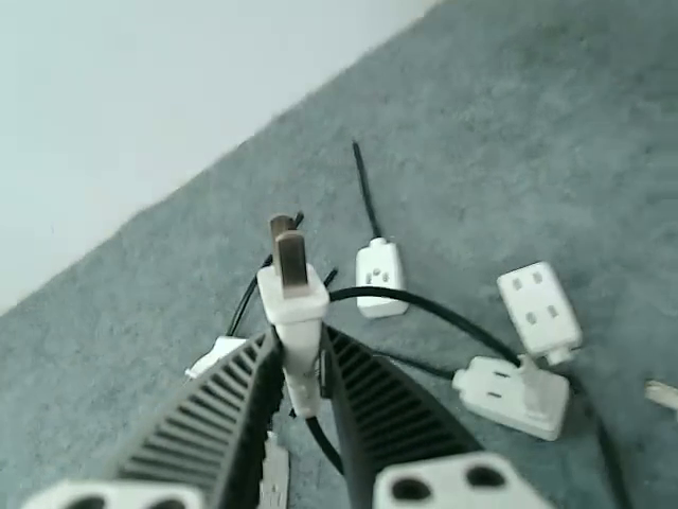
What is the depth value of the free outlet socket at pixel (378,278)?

32.2 centimetres

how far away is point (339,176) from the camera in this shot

42.7 centimetres

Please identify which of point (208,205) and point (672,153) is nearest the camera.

point (672,153)

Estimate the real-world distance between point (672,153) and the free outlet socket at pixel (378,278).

20.5 centimetres

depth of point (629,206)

29.9 centimetres

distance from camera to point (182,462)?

8.1 centimetres

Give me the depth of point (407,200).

37.8 centimetres

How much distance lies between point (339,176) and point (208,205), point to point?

14.5 centimetres

